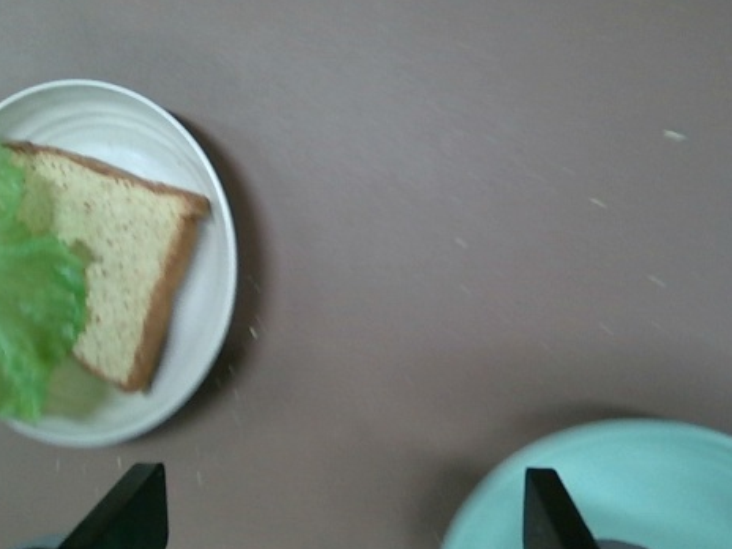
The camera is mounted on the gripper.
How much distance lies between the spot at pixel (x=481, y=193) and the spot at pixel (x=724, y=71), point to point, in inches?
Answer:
approximately 4.9 inches
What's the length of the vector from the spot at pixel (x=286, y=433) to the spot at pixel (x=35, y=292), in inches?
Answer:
approximately 6.1 inches
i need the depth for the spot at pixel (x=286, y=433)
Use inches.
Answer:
approximately 13.3 inches
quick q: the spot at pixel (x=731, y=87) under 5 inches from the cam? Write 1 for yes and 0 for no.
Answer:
0
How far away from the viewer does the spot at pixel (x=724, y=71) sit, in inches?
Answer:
approximately 10.7 inches
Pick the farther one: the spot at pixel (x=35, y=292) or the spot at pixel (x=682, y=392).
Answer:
the spot at pixel (x=35, y=292)
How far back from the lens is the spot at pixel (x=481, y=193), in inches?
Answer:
approximately 12.0 inches
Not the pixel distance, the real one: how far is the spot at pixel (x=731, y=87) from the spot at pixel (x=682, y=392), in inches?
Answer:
approximately 5.7 inches
